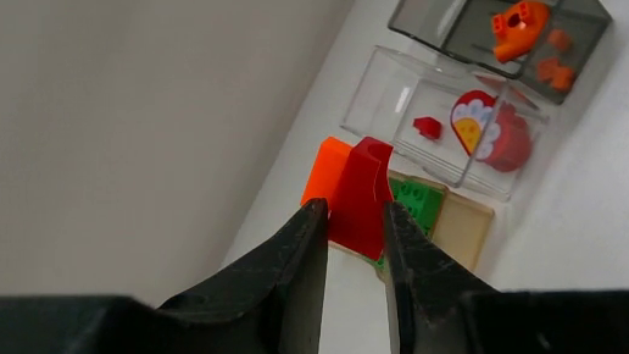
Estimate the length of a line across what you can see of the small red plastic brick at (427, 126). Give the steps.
Real size: about 2.7 cm
Endpoints: (415, 118), (441, 135)
Size in the image = sqrt((441 - 415)^2 + (135 - 118)^2) = 31 px
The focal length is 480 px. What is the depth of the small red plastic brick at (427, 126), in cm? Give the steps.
Depth = focal length * real size / size in the image = 480 * 2.7 / 31 = 41.8 cm
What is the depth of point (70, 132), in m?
0.515
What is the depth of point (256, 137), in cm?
63.5
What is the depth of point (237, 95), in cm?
59.6
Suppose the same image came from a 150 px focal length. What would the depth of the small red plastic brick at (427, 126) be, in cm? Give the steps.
Depth = focal length * real size / size in the image = 150 * 2.7 / 31 = 13.1 cm
